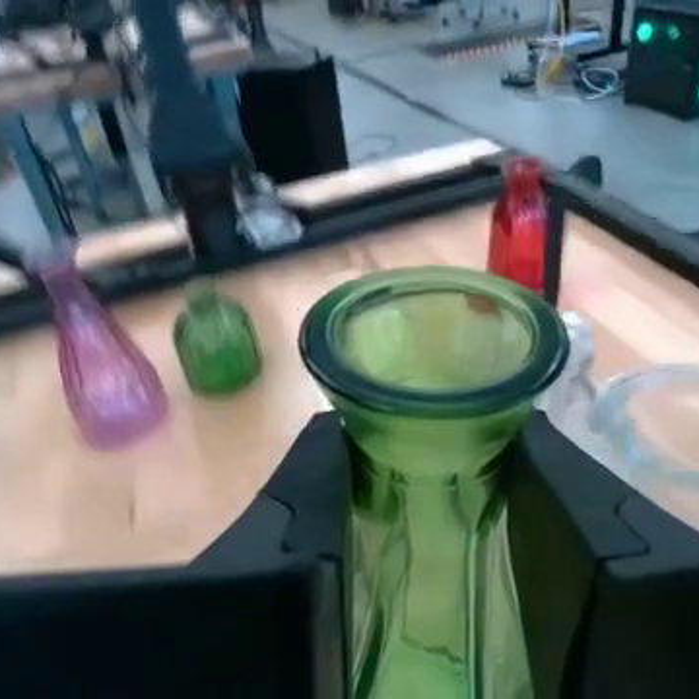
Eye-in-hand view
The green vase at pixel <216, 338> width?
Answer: approximately 5.9 cm
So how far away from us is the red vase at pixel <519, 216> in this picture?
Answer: approximately 53.3 cm
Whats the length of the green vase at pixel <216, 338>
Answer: approximately 9.0 cm
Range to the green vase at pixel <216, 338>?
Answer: approximately 48.2 cm
